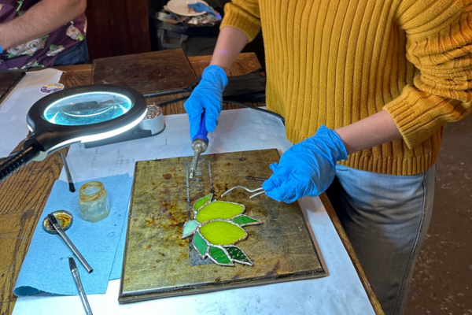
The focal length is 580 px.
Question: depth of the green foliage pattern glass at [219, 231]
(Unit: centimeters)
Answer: 121.4 centimeters

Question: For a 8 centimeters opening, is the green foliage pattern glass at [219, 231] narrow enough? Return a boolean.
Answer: false

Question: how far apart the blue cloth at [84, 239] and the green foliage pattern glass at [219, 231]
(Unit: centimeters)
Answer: 28.3 centimeters

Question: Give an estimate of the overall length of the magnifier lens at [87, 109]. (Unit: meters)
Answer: 0.172 meters

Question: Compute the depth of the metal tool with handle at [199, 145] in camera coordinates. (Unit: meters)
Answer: 1.407 meters

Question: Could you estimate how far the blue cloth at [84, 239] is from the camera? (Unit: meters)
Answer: 1.225 meters

